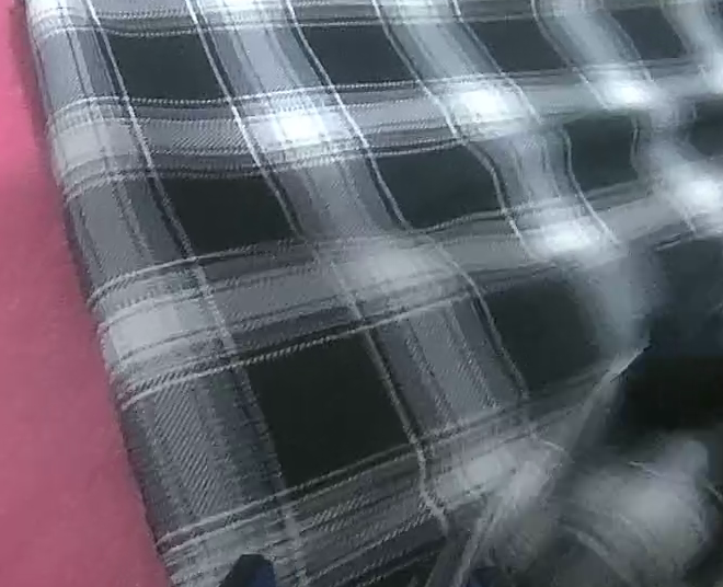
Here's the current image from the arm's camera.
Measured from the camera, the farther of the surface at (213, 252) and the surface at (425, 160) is the surface at (425, 160).
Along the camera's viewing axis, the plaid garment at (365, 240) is 20.8 cm out.
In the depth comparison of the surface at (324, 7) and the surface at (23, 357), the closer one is the surface at (23, 357).
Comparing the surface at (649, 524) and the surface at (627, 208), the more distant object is the surface at (627, 208).
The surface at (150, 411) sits 16.8 cm from the camera.
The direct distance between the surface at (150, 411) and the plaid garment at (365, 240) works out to 7.2 cm.
